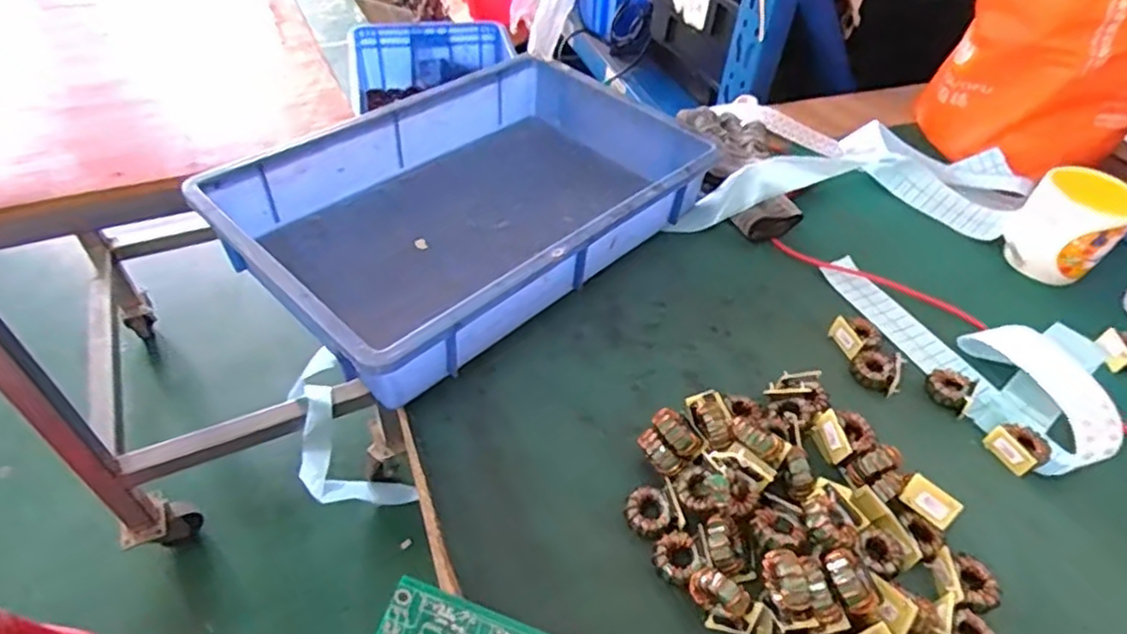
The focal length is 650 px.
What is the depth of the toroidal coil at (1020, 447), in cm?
51.3
